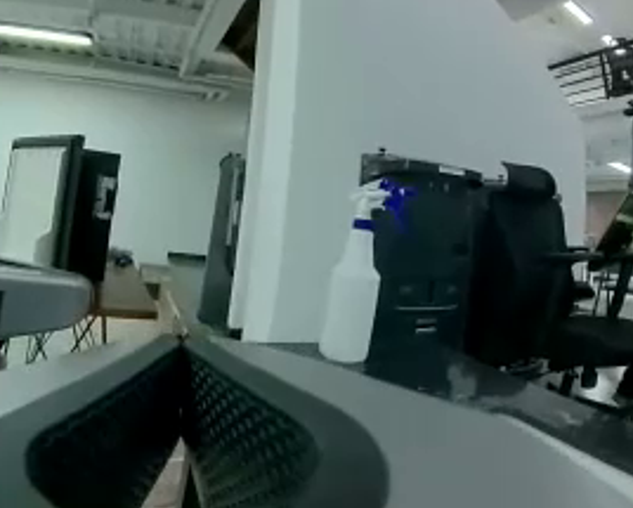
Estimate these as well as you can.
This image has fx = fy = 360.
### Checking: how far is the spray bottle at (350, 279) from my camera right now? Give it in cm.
57.6 centimetres

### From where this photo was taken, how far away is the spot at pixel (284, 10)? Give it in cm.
97.5 centimetres

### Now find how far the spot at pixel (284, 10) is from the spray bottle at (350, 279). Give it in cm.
90.0 centimetres

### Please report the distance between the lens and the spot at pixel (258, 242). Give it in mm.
1079 millimetres

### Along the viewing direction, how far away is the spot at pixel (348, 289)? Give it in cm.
57.8 centimetres

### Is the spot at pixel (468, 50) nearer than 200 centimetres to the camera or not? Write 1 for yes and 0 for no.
0

